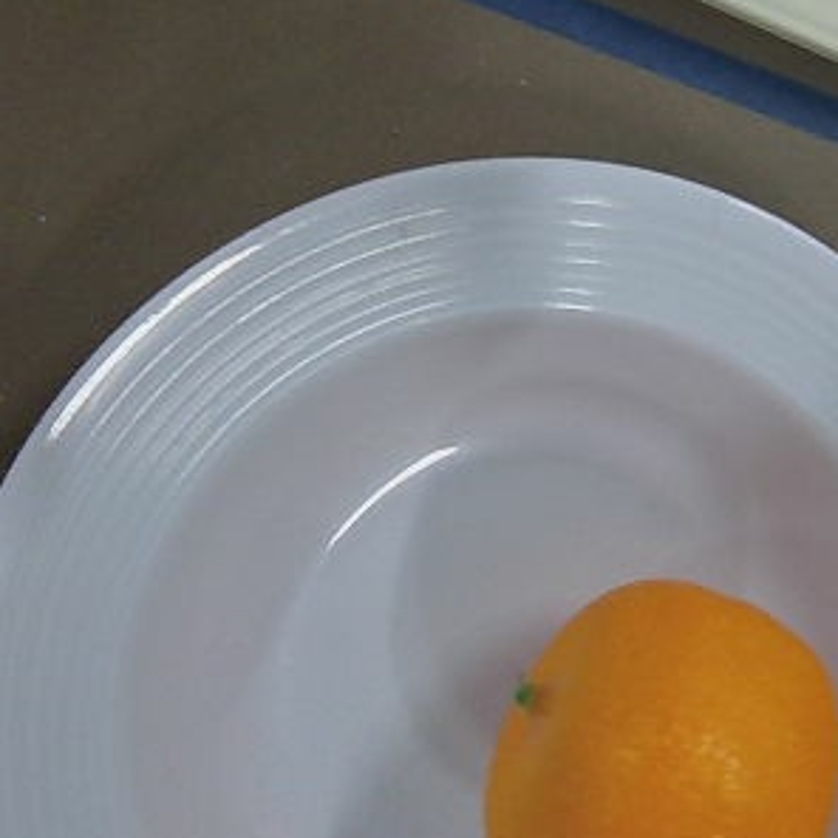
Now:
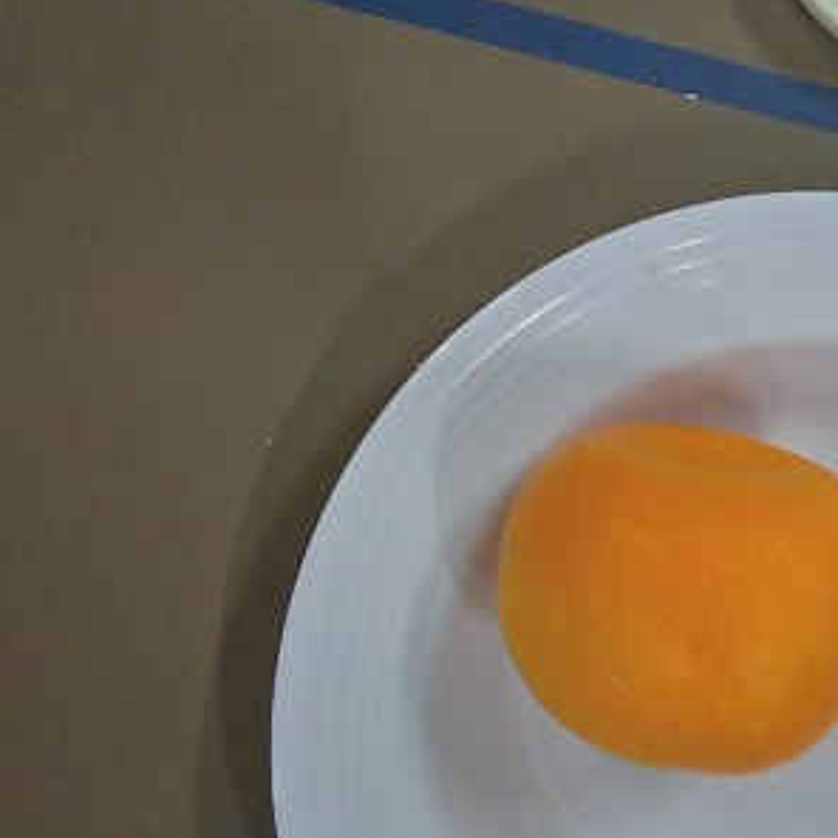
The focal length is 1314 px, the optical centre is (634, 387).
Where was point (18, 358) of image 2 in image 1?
out of view
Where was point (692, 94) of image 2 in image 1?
out of view
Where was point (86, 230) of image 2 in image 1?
out of view
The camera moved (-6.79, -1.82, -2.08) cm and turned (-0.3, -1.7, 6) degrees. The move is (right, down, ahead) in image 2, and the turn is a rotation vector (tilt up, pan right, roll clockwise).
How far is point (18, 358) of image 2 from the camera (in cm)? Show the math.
Same point in image 1: out of view, so can't triangulate
Estimated depth ≈ 27.5 cm
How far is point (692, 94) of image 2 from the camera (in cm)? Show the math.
Same point in image 1: out of view, so can't triangulate
Estimated depth ≈ 30.1 cm
